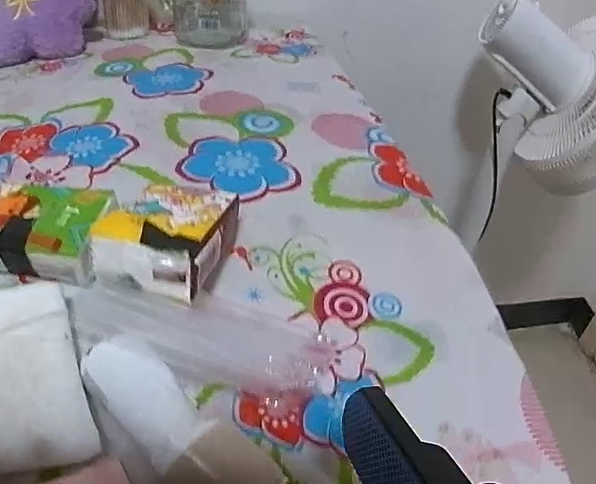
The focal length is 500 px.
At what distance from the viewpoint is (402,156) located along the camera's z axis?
1.205 ft

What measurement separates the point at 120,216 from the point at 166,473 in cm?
11.5

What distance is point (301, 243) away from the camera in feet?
0.892

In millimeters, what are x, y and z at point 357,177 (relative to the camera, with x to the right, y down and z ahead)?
(41, -42, 332)

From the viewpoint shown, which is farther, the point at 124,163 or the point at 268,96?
the point at 268,96

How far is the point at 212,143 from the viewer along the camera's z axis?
35.1 cm

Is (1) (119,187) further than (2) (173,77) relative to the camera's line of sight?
No

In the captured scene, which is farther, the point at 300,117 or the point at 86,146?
the point at 300,117

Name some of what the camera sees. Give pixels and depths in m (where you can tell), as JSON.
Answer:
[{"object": "white fan", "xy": [570, 98], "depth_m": 0.594}, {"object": "beige band", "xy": [226, 474]}, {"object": "small toothpick jar", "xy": [124, 6], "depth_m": 0.532}, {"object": "folded white towel", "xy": [0, 374], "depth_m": 0.158}, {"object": "clear plastic bag", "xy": [203, 333]}]

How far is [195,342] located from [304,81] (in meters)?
0.337

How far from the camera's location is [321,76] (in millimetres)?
481

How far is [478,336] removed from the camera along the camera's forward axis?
234 millimetres

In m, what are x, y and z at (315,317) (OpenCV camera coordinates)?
(0.009, 0.035, 0.231)

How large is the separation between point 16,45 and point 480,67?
69.2 cm

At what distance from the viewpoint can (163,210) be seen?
0.228 meters

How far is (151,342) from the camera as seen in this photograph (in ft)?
0.622

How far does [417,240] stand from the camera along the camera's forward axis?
28.6 cm

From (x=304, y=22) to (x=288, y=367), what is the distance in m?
0.600
